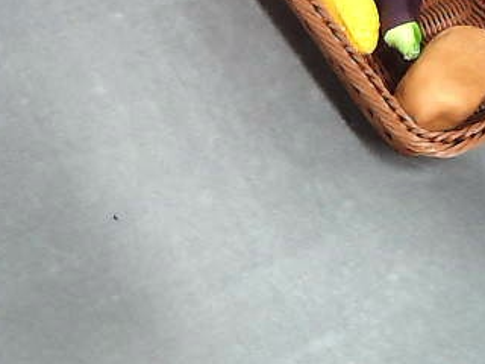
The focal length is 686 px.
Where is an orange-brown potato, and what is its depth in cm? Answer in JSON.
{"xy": [451, 76], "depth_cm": 46.3}
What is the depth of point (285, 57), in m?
0.532
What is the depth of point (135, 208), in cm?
47.2
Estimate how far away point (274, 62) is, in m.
0.529
